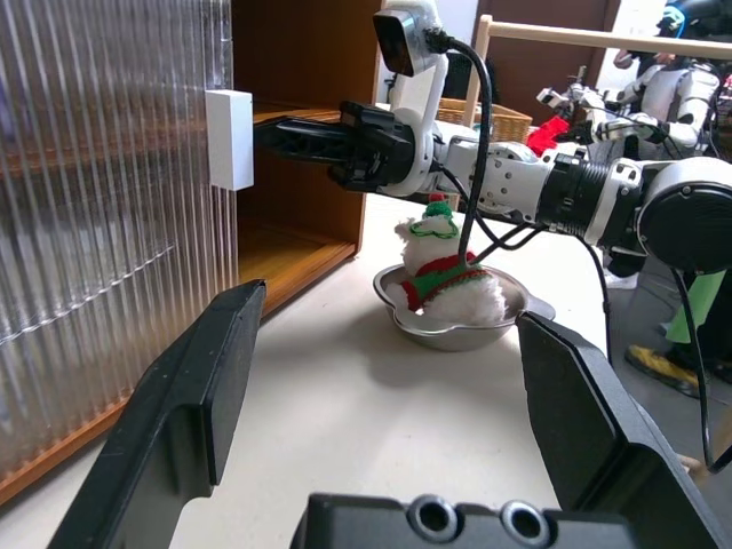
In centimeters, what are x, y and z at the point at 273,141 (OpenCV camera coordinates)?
(-5.9, -8.6, 28.6)

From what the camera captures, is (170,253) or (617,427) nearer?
(617,427)

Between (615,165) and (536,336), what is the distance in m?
0.270

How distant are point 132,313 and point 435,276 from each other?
0.225 m

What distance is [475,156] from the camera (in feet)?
1.097

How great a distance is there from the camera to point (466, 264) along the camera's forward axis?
364 millimetres

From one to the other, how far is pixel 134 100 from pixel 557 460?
0.220m

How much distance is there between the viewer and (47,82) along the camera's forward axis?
170 millimetres

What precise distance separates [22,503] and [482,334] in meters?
0.299

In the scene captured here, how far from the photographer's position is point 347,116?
314mm

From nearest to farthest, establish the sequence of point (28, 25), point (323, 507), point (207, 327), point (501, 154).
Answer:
point (323, 507)
point (207, 327)
point (28, 25)
point (501, 154)

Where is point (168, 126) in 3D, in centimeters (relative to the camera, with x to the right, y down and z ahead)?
(-10.0, -7.6, 22.5)

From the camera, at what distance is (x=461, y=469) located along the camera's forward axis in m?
0.260

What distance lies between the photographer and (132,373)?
253 millimetres

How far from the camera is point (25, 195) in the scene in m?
0.174

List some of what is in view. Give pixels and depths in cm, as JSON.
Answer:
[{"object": "steel bowl", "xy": [502, 319], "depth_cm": 36.0}, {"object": "toy", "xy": [440, 275], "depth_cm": 36.8}]

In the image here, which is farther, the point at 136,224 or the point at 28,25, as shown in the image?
the point at 136,224

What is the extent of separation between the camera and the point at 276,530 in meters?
0.218
